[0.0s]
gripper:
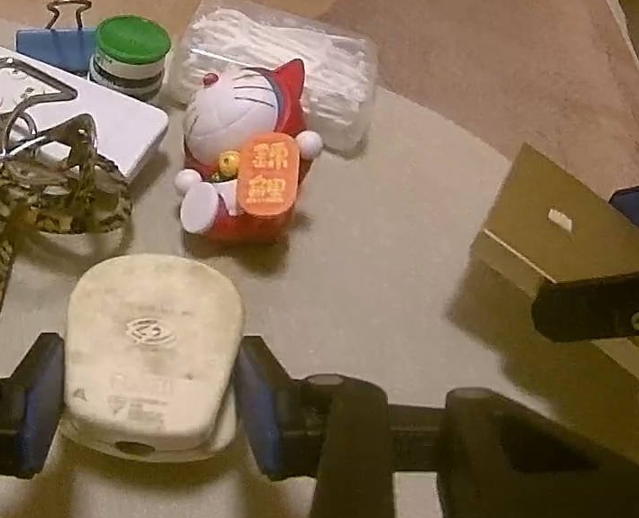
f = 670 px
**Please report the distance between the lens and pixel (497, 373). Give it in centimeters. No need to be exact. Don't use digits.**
twenty-four centimetres

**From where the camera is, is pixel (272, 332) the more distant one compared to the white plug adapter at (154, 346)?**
yep

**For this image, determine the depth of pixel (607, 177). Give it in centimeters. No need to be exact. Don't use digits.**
thirty-four centimetres

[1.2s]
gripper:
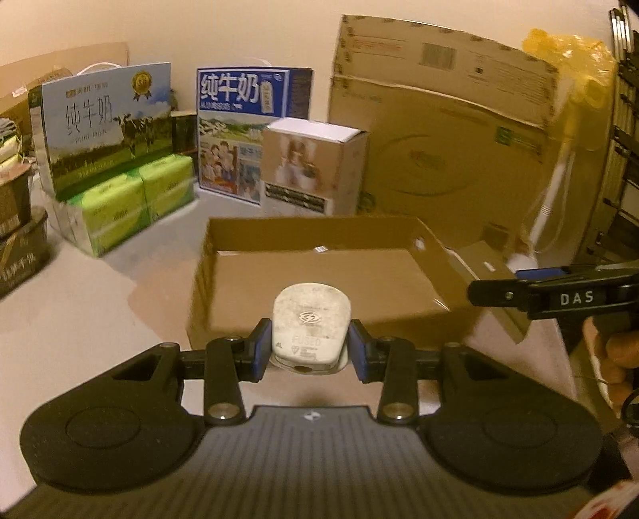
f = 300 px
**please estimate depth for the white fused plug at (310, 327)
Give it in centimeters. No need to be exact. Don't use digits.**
fourteen centimetres

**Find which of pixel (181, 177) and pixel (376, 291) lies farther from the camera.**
pixel (181, 177)

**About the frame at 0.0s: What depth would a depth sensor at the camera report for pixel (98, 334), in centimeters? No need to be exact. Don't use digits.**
fourteen centimetres

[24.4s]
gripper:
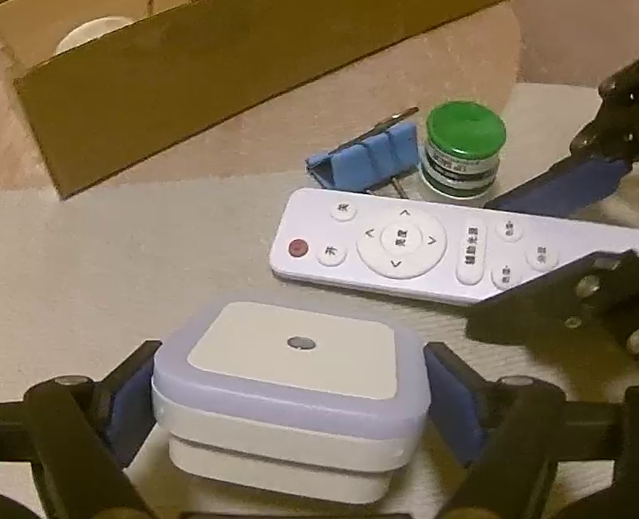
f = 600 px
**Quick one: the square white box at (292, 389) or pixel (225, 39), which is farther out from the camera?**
pixel (225, 39)

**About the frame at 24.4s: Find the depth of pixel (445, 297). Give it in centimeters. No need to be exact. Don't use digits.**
nineteen centimetres

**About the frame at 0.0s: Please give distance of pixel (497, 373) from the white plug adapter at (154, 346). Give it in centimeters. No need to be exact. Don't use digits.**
fourteen centimetres

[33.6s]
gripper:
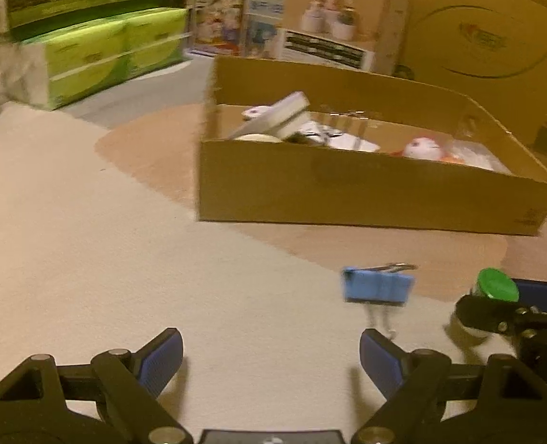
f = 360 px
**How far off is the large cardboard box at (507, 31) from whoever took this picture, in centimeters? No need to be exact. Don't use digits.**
thirty-seven centimetres

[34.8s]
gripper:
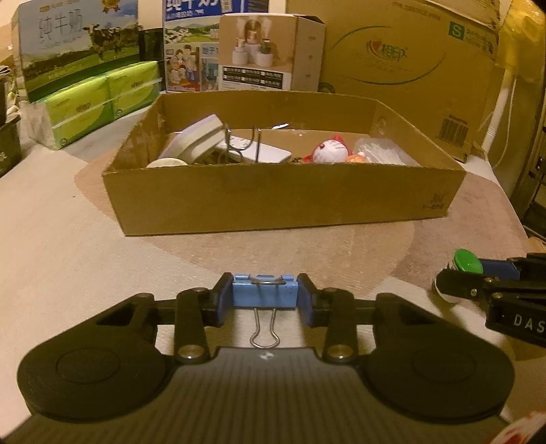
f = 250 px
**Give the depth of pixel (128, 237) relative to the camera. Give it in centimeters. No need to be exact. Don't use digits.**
twenty centimetres

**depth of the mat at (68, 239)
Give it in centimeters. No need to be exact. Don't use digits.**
nineteen centimetres

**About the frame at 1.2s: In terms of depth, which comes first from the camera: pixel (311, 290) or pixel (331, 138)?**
pixel (311, 290)

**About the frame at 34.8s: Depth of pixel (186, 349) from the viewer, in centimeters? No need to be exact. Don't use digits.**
six centimetres

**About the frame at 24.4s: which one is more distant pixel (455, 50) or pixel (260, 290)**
pixel (455, 50)

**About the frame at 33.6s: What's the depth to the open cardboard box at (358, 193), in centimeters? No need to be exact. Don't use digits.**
twenty-five centimetres

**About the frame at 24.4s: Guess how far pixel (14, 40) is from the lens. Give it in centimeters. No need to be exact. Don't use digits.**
thirty-one centimetres

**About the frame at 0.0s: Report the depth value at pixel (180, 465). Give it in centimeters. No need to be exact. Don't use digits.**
eighteen centimetres

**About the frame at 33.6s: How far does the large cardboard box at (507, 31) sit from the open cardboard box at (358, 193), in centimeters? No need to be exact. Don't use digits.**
forty centimetres

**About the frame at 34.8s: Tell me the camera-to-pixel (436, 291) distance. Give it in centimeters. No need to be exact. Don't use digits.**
seventeen centimetres

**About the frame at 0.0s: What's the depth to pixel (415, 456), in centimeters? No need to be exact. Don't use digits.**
ten centimetres

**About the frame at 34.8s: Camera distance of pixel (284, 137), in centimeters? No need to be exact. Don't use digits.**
thirty-six centimetres

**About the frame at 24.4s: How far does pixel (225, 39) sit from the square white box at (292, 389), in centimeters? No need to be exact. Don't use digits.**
sixteen centimetres

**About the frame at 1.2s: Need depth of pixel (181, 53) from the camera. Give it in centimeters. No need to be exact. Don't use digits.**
one hundred fourteen centimetres

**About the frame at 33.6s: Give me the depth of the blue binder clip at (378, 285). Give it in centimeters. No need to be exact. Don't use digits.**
twenty-one centimetres

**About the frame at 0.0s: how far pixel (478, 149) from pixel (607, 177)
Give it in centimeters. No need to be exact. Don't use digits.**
eight centimetres

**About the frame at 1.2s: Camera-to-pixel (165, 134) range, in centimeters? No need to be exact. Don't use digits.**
fifty-three centimetres

